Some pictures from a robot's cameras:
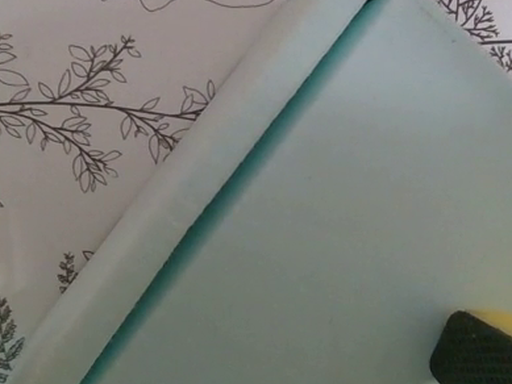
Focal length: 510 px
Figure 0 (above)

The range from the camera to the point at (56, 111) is 108 millimeters.
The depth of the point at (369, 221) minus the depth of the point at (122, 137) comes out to -28 millimeters.
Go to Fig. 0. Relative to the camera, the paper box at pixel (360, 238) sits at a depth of 85 millimeters.
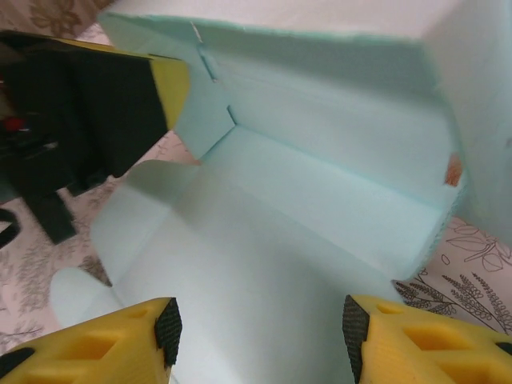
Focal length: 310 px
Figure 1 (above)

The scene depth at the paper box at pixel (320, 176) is 194 millimeters.
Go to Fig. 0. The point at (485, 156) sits 90 millimeters from the camera.
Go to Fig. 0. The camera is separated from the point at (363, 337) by 91 millimeters.
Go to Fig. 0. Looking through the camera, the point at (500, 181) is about 93 millimeters away.
